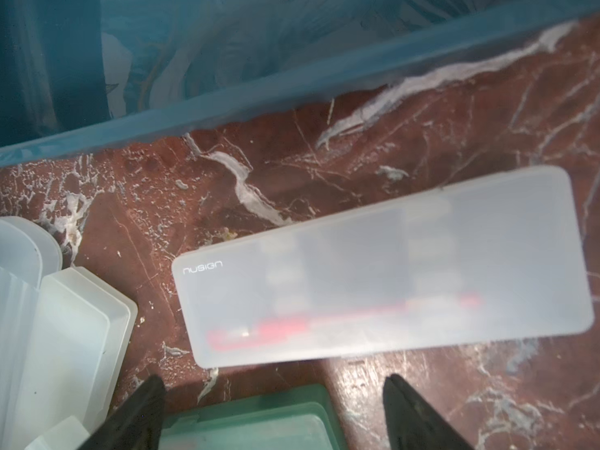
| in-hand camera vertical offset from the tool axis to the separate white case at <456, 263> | Up 1.6 centimeters |
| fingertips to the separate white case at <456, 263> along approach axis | 5.1 centimeters |
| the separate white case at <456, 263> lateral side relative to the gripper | Right |
